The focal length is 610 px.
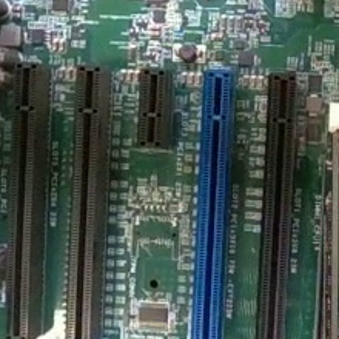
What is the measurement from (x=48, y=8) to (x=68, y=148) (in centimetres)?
4.7

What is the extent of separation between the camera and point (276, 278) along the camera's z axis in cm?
18.9

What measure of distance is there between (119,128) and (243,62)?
0.047 meters

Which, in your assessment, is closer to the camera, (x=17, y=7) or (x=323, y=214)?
(x=323, y=214)

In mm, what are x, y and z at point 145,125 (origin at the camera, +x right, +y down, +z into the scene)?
(-7, -14, 198)

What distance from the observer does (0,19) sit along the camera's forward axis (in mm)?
217

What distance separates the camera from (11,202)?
20.7 centimetres

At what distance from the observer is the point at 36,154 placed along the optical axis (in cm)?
20.7

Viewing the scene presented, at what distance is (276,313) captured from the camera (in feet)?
0.619

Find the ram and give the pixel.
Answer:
(331, 262)

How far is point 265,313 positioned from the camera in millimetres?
189

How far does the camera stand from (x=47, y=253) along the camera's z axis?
0.212 metres

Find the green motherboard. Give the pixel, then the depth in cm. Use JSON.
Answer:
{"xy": [148, 293], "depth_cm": 20.5}

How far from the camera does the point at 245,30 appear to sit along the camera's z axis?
0.201 metres

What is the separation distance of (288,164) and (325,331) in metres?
0.056

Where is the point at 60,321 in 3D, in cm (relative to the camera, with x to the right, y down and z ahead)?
(-3.6, 5.1, 21.0)

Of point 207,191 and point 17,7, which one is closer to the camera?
point 207,191

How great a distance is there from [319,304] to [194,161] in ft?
0.206
